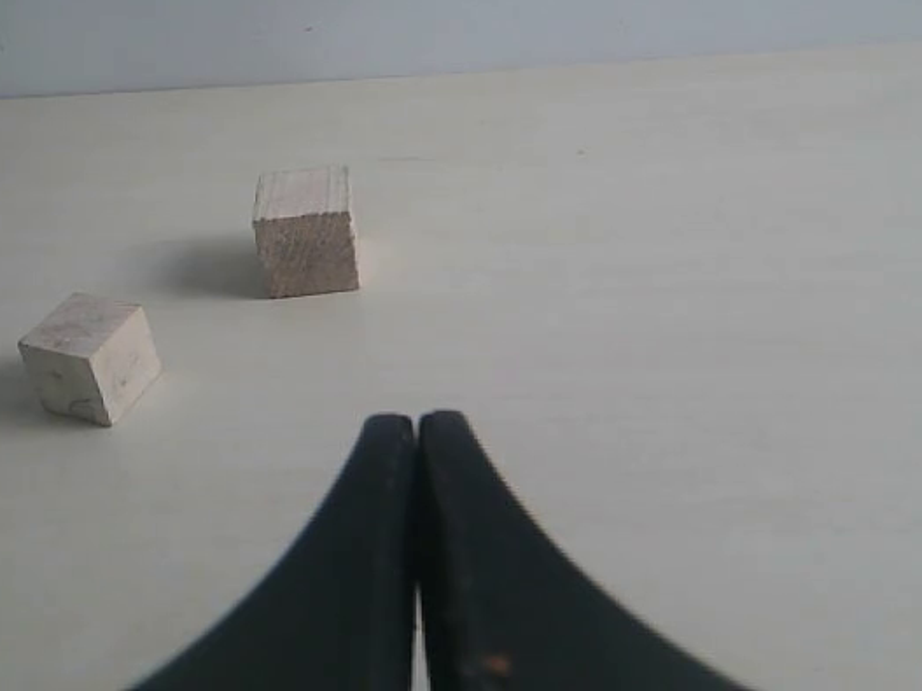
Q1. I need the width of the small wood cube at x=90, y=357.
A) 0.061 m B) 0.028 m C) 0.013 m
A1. A)

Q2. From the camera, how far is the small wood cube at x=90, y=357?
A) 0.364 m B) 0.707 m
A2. A)

